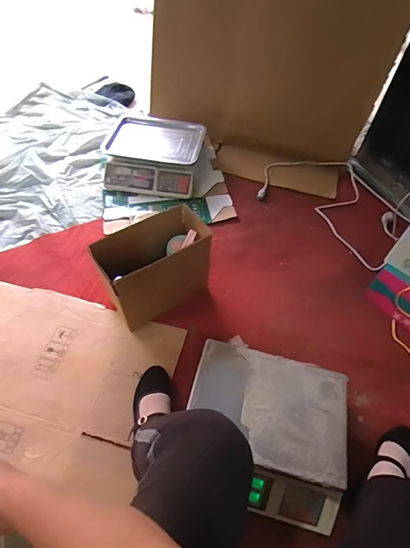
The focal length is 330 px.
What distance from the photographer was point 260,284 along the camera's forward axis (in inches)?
40.84

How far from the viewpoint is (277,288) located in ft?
3.398

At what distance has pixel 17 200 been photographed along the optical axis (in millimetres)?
1193

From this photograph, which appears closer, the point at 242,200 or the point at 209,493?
the point at 209,493

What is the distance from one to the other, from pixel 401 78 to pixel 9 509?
60.92 inches

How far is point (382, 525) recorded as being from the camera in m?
0.405

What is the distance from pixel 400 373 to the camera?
865 millimetres

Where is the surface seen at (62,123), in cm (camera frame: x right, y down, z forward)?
(-65.5, -69.1, 151.0)

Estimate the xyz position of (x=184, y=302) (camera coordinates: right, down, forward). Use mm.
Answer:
(-57, 82, 930)

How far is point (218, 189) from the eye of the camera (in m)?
1.252

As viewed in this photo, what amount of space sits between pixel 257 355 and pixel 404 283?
461 millimetres

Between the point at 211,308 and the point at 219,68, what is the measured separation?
102.3 cm

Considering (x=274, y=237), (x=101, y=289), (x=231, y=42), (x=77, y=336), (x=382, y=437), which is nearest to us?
(x=382, y=437)

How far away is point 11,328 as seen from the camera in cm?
91.2

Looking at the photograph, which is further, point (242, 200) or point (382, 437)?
point (242, 200)

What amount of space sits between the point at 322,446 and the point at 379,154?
1.176 metres

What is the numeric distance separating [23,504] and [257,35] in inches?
60.16

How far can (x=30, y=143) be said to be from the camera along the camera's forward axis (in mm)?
1424

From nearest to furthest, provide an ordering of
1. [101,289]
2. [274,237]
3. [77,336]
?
[77,336], [101,289], [274,237]

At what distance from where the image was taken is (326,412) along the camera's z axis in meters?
0.705

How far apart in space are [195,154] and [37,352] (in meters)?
0.850

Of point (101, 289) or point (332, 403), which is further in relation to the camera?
point (101, 289)

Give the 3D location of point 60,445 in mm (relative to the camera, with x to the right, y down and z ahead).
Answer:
(-321, 382, 733)
